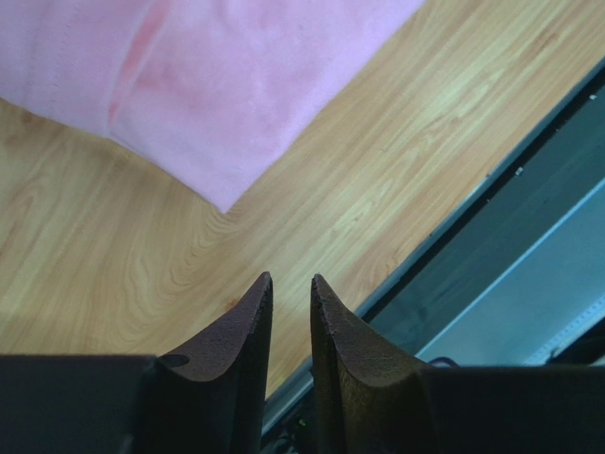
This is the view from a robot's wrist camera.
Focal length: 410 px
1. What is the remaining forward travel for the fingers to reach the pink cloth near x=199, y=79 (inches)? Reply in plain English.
Depth-wise, along the approach, the pink cloth near x=199, y=79 lies in front of the fingers by 2.6 inches.
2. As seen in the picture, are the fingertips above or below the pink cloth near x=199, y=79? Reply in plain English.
In the picture, the fingertips are below the pink cloth near x=199, y=79.
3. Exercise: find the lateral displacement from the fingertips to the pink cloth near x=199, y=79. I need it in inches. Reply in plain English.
The side offset from the fingertips to the pink cloth near x=199, y=79 works out to 1.4 inches to the left.
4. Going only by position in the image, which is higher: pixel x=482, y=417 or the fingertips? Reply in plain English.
The fingertips are higher in the image.
